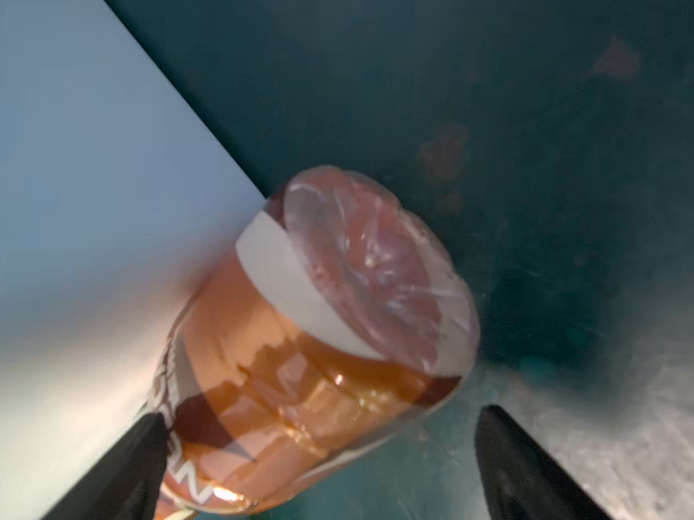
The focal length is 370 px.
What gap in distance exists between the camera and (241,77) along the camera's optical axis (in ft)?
0.421

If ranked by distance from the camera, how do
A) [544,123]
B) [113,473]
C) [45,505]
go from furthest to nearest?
[45,505]
[544,123]
[113,473]

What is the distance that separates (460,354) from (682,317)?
0.175 ft

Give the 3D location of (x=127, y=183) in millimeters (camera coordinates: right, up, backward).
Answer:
(-60, 20, -96)

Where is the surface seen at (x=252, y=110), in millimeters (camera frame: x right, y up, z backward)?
(-35, 52, -130)

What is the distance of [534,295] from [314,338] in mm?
64

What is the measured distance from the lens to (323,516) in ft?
0.541

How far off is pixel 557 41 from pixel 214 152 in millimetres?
107

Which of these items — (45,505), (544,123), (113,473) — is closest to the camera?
(113,473)

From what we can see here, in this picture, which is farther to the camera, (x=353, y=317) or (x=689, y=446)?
(x=689, y=446)

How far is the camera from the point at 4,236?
0.223ft

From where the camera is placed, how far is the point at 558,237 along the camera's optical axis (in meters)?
0.101

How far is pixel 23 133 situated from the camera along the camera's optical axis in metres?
0.082

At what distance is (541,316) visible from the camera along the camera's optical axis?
0.108 meters

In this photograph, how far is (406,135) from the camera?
0.109 m

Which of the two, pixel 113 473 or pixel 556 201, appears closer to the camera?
pixel 113 473

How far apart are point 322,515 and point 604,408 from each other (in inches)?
4.49

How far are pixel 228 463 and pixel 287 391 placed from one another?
25 mm

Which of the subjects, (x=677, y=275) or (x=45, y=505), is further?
(x=45, y=505)

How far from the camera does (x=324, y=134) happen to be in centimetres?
12.1

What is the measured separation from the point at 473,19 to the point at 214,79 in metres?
0.093

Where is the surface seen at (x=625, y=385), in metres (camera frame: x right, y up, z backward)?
(0.068, -0.028, -0.104)

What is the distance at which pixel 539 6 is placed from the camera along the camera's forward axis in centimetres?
8.8
